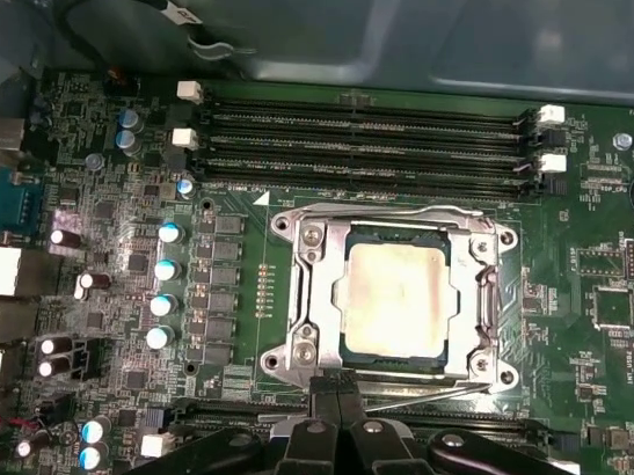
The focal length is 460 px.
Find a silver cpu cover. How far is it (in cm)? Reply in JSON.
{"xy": [398, 300], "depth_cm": 18.0}
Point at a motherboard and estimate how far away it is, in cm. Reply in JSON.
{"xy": [254, 239], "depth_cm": 19.1}
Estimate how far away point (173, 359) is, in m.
0.18
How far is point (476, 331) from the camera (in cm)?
18.1
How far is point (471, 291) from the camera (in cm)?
18.2
